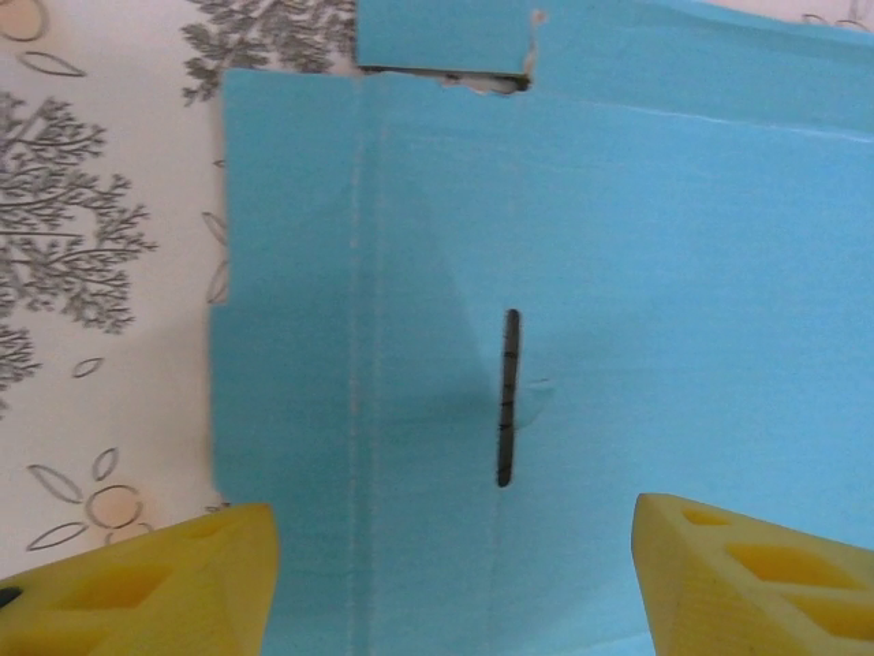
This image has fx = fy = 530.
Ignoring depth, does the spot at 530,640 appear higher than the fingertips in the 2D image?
No
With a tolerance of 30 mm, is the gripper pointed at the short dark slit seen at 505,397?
Yes
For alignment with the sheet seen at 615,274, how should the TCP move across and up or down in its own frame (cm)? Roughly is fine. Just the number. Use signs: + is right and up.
[4, 3]
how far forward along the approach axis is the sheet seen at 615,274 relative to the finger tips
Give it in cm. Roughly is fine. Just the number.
5
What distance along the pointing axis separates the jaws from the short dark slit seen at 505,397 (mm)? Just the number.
36
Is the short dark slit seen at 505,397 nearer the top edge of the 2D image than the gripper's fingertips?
Yes
